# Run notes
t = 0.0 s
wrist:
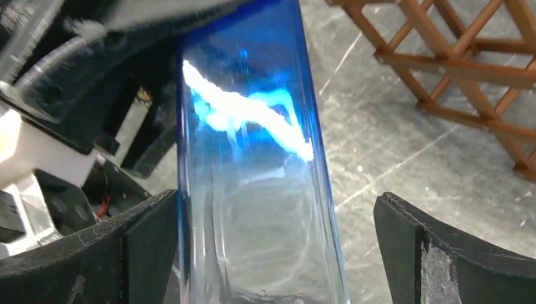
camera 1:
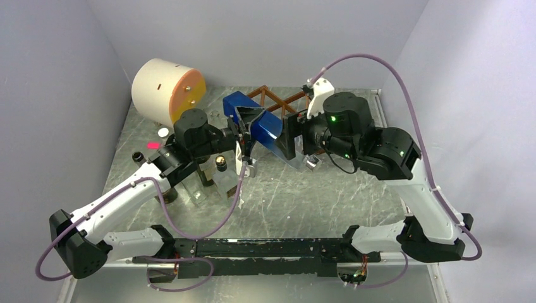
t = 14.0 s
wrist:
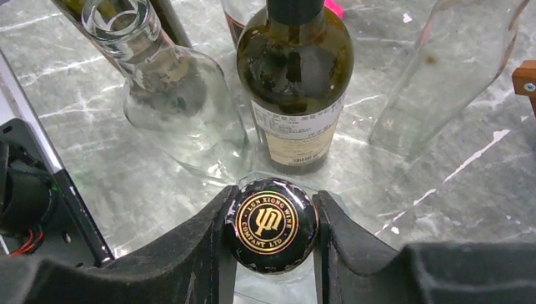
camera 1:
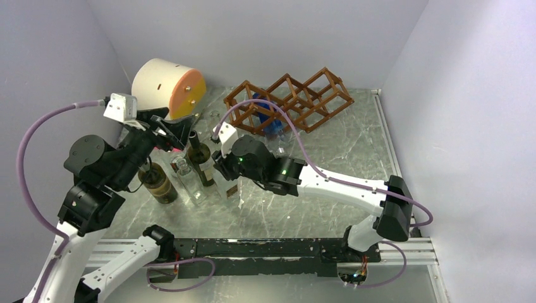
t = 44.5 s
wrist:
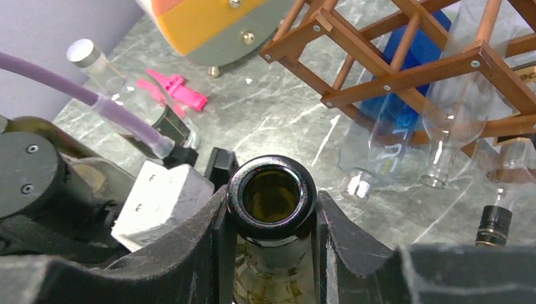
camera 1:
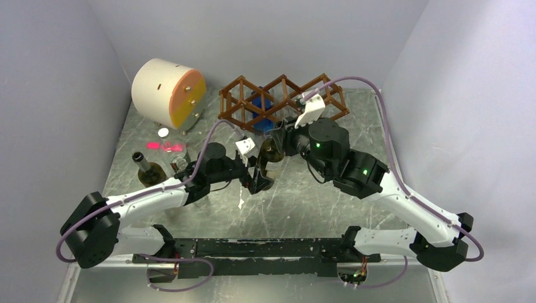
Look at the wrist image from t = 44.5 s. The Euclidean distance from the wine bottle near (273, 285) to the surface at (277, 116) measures 0.462 m.
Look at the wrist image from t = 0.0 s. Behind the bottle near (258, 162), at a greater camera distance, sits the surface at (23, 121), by 0.023 m.
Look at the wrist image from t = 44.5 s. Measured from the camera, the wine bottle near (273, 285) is 0.156 m away.
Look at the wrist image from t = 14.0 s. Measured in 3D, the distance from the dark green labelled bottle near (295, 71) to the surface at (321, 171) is 0.206 m.
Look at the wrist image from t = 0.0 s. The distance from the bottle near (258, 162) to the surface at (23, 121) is 0.111 m.
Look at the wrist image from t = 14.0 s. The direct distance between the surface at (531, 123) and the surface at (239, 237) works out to 0.419 m.
